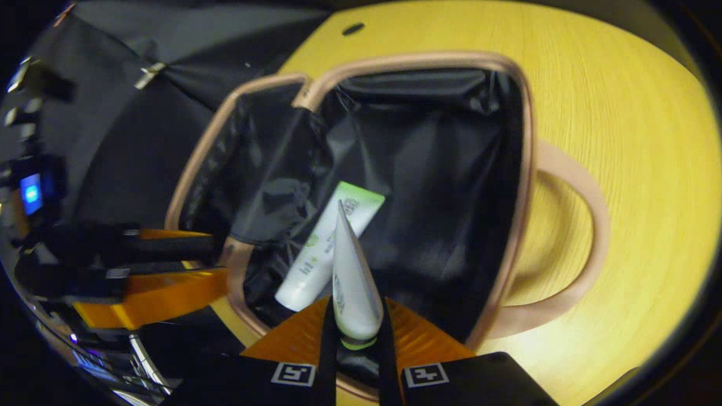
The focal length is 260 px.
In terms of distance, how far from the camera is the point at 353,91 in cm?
26.5

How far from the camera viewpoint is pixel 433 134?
0.241m

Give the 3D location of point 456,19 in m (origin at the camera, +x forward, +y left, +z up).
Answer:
(0.270, -0.160, 0.331)

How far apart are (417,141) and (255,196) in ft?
0.582

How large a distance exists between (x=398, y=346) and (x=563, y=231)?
0.184 m

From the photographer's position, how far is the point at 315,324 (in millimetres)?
106

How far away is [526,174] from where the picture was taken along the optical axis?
137 mm

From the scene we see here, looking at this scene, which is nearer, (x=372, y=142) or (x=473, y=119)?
(x=473, y=119)

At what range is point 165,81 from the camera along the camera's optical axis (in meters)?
0.390

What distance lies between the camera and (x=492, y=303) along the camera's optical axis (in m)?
0.126

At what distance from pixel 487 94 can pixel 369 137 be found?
0.143 m

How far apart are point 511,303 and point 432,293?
75mm

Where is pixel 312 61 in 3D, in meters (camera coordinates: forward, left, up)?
(0.427, 0.098, 0.330)

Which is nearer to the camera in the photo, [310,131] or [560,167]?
[560,167]

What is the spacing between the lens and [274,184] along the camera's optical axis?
0.794 ft

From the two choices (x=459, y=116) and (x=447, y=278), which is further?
(x=459, y=116)

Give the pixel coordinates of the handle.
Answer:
(599, 232)

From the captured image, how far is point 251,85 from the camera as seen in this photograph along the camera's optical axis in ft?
1.061
